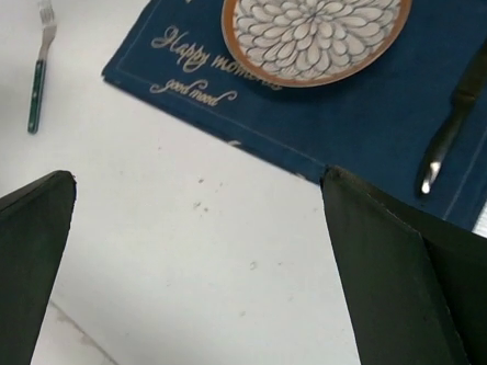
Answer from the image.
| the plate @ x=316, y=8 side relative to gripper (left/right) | Right |
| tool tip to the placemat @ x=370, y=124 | 13 in |
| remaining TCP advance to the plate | 13 in |
